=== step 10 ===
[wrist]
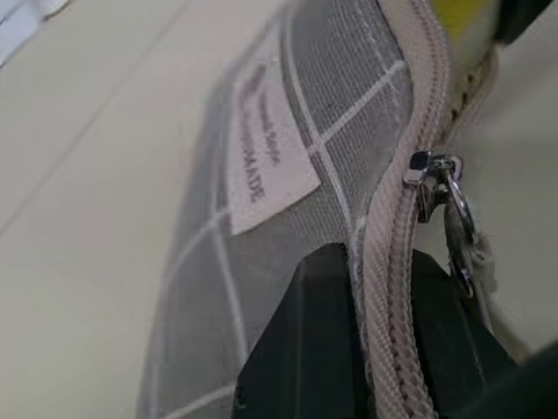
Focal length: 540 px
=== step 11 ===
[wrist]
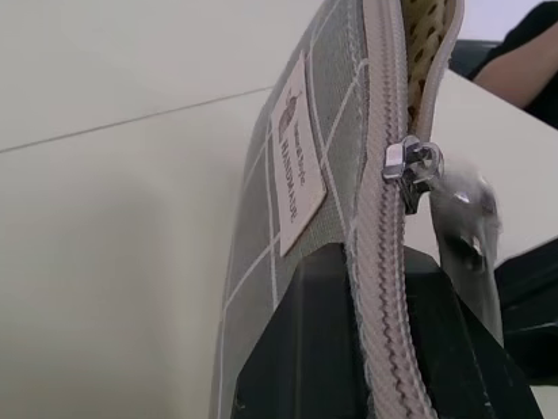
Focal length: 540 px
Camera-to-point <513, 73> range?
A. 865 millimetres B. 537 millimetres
A
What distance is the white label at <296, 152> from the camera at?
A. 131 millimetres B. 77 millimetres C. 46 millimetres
A
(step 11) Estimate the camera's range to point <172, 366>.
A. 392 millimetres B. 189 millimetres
B
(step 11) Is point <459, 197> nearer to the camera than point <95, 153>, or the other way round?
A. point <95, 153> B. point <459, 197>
B
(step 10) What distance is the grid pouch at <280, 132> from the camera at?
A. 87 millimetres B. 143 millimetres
B
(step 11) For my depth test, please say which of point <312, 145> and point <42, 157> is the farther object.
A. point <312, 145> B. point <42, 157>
B
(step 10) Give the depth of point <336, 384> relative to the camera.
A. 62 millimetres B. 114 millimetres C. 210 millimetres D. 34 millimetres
A
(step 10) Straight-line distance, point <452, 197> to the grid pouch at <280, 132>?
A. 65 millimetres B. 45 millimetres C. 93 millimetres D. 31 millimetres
A
